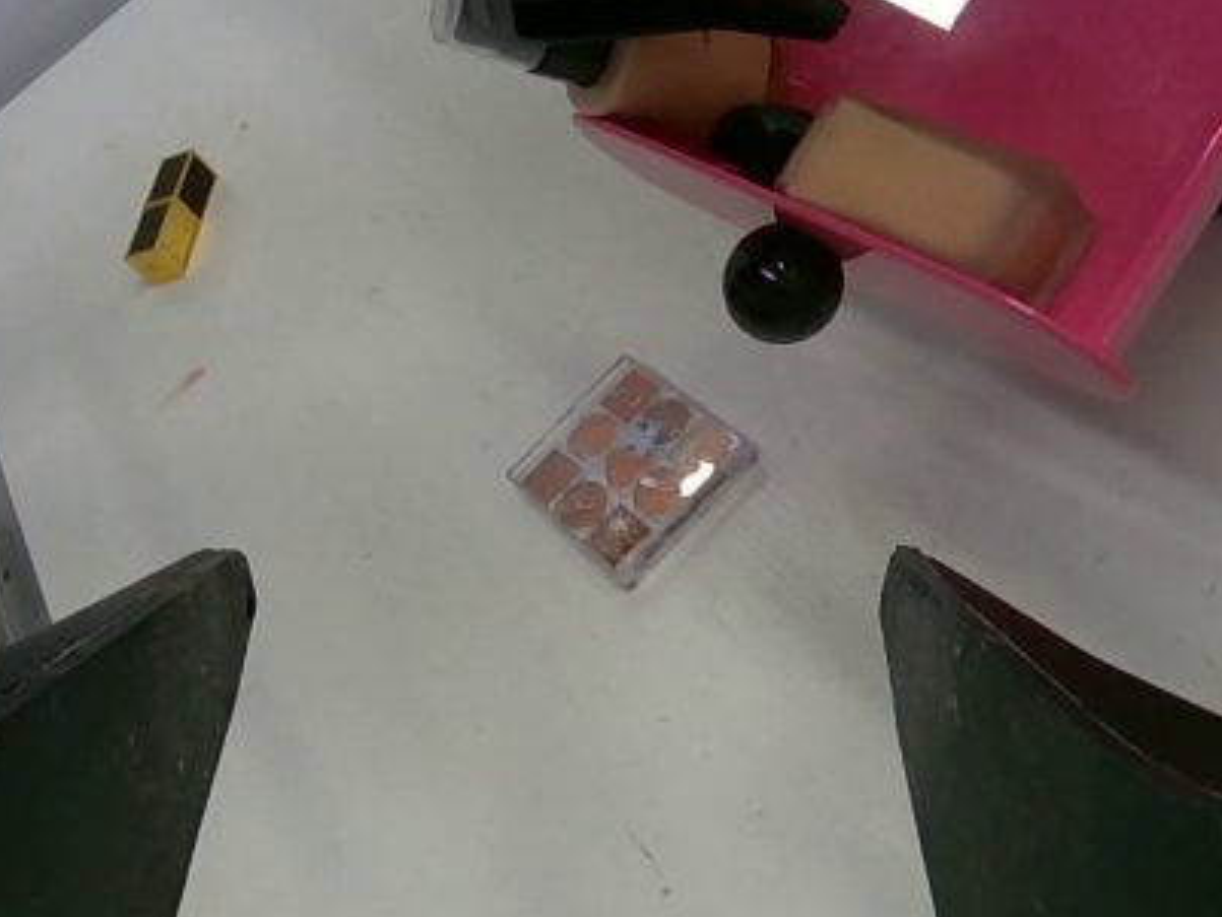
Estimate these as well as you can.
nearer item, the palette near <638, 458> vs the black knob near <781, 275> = the black knob
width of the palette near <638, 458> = 0.067 metres
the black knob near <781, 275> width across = 0.028 metres
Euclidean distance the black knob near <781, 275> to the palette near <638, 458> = 0.146 metres
